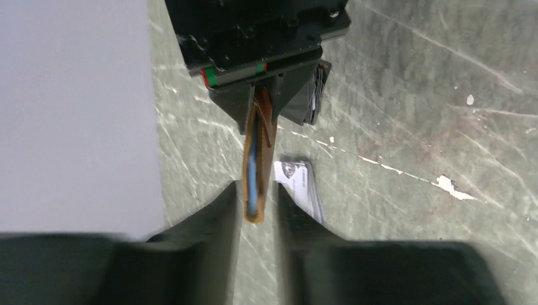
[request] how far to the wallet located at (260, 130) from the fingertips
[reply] About 39 millimeters.
